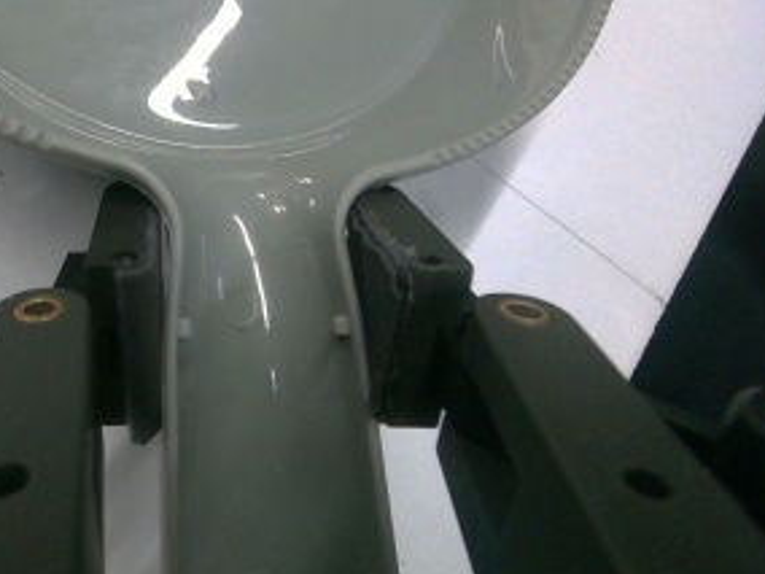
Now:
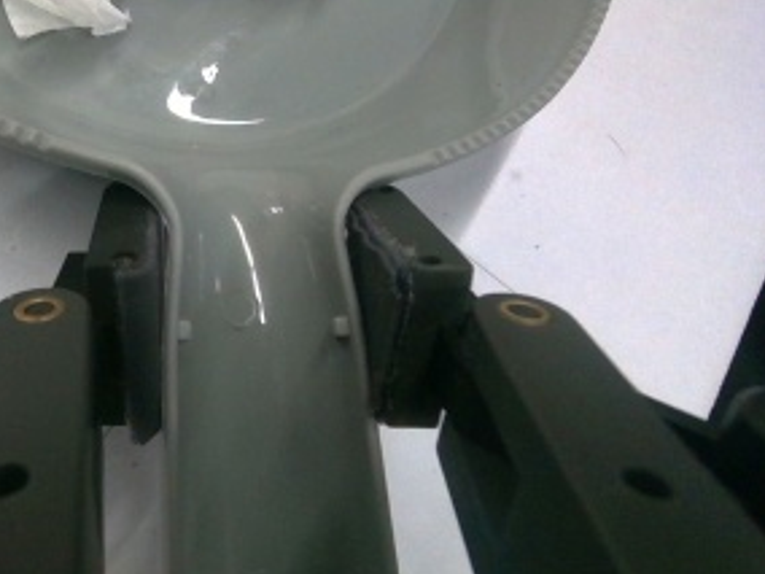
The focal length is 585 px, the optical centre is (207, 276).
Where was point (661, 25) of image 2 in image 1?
out of view
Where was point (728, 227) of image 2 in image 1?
[698, 126]
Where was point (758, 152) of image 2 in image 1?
[729, 61]
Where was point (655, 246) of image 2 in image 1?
[624, 139]
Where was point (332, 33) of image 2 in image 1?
out of view
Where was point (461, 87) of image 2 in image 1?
out of view
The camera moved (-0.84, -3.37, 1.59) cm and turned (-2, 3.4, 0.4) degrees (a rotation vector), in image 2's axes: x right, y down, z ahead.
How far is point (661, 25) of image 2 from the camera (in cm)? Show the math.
In image 1: out of view, so can't triangulate
Depth by eye ≈ 15.3 cm
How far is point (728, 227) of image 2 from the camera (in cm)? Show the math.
In image 1: (698, 126)
Lens distortion: small
Corrected for the turn = (698, 126) rotated by (2, -3.4, -0.4) degrees = (645, 108)
Shift in y = 108 − 227 = -119 px
Pixels from centre = 108 − 276 = -168 px
Depth = (focal length × move down − pixels from centre × move ahead) / shift = (585 × (-3.37) − (-168) × 1.59) / (-119) = (-1971.45 − (-267.12)) / (-119) = -1704.33 / (-119) = 14.3 cm
